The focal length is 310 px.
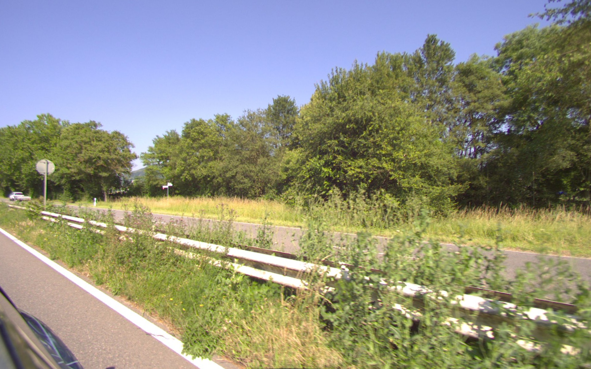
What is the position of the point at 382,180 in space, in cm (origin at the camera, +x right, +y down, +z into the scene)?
(492, -13, 1643)

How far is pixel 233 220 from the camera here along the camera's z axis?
18339mm

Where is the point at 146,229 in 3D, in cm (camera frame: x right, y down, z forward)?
(-620, 194, 1318)

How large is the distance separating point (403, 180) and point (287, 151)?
900 inches

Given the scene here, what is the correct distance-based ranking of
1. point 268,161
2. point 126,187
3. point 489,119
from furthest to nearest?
point 126,187 → point 268,161 → point 489,119

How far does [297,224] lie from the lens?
16.9 metres

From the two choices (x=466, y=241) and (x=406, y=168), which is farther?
(x=406, y=168)

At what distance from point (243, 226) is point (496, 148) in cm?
1862

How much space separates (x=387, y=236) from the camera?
11.7 meters

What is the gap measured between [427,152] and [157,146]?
4495 cm

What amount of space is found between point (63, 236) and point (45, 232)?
161 cm

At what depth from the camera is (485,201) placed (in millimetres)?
22133

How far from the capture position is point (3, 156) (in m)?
56.6

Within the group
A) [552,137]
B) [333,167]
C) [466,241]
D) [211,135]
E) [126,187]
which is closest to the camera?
[466,241]

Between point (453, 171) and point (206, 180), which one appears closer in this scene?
point (453, 171)

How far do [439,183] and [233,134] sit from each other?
26402 mm

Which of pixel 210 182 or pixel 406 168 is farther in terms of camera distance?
pixel 210 182

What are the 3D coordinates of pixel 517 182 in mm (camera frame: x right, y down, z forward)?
(17501, -70, 23667)

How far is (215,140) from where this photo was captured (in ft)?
135

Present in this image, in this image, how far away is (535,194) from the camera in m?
20.7

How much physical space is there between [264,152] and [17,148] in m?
55.9

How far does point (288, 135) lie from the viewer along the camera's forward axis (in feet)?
129

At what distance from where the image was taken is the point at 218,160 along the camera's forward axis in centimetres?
4479
